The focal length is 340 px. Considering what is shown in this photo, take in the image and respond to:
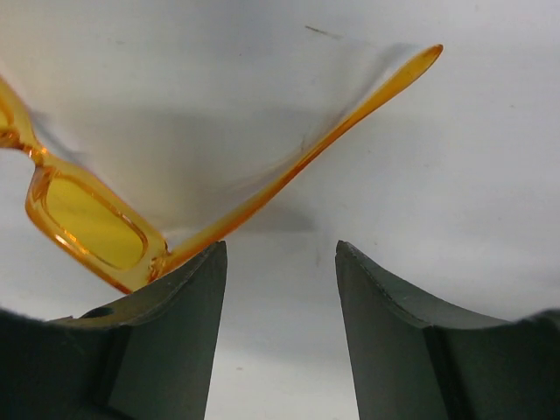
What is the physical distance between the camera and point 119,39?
124 millimetres

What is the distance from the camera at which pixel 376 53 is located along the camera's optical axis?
11.3cm

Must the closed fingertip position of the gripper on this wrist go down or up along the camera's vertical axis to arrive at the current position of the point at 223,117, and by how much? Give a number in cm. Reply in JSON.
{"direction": "up", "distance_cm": 5.4}

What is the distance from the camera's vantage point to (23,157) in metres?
0.160

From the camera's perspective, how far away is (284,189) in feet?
0.488

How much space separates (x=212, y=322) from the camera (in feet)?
0.401

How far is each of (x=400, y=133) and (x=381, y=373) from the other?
3.27 inches

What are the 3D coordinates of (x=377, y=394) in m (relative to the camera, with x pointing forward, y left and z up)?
(0.090, -0.025, -0.048)

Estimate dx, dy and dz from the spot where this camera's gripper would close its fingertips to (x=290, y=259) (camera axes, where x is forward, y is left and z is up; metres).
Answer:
(0.021, -0.005, -0.007)

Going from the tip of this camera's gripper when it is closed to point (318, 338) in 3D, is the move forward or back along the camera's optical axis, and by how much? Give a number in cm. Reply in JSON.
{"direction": "forward", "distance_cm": 5.2}

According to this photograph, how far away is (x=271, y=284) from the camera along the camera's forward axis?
7.22 inches

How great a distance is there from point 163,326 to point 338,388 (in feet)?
0.627

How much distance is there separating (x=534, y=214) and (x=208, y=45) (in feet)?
0.460

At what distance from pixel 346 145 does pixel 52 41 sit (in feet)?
0.388

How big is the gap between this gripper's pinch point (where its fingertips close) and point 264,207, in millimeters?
21

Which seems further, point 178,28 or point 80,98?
point 80,98

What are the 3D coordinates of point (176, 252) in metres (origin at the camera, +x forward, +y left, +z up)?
(0.176, 0.056, -0.021)

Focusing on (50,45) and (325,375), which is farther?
(325,375)

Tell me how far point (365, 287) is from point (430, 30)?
83mm

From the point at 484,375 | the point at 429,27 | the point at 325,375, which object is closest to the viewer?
the point at 484,375

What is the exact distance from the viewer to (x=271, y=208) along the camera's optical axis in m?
0.156

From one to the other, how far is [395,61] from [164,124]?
0.300 ft

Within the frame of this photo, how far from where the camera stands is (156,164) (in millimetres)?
152

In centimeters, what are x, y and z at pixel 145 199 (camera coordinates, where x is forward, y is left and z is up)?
(16.4, 6.6, 0.6)

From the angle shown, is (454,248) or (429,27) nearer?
(429,27)

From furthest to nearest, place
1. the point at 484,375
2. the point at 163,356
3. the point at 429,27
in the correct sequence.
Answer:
the point at 429,27 → the point at 163,356 → the point at 484,375

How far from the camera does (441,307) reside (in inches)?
3.15
